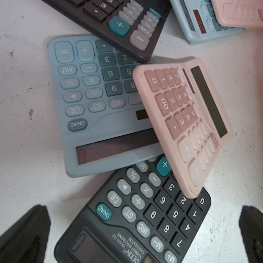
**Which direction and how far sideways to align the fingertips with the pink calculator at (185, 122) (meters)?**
Roughly 0.03 m to the right.

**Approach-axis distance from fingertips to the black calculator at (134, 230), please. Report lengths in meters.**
The black calculator at (134, 230): 0.05 m.

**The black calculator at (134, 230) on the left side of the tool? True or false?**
True.

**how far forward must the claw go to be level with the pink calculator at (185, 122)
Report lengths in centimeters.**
Something like 10 cm.

